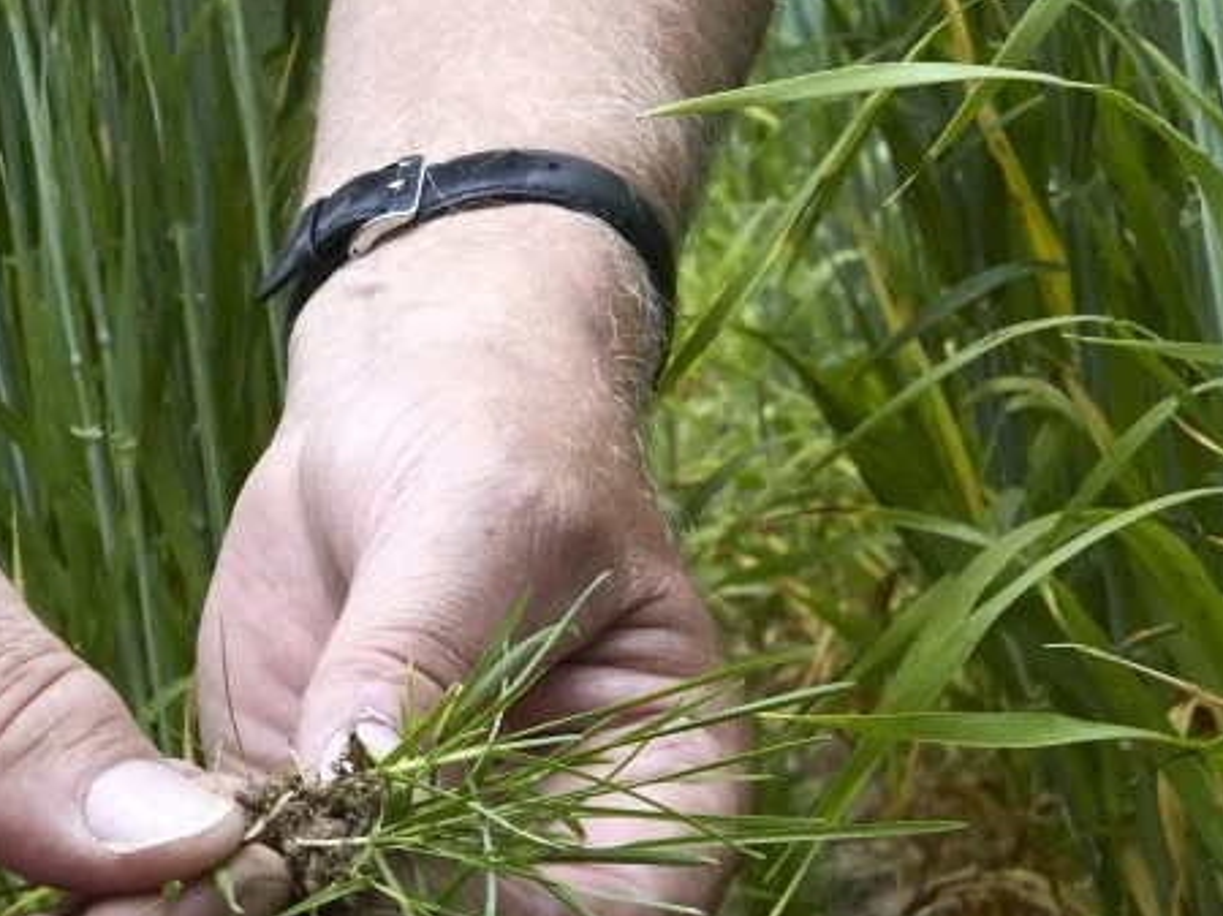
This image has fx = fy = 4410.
At what distance from the camera does the wristwatch at pixel column 457, row 191 appear in cm? A rough figure will do. 78 centimetres
